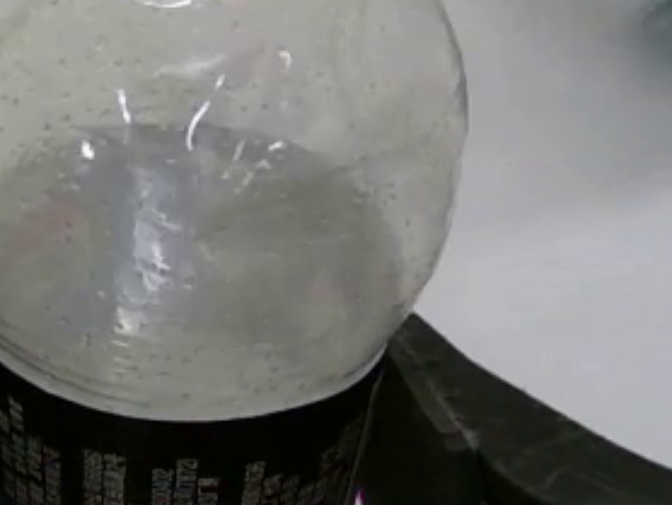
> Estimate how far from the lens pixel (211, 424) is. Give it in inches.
Measured from the camera, pixel (211, 424) is 3.6 inches away.
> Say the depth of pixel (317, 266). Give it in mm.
Pixel (317, 266) appears at a camera distance of 91 millimetres.
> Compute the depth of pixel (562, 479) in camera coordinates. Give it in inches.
From where the picture was taken, pixel (562, 479) is about 3.0 inches away.
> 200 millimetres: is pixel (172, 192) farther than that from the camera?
No.
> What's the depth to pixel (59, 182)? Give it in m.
Pixel (59, 182) lies at roughly 0.085 metres from the camera.
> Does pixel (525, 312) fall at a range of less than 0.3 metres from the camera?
No.
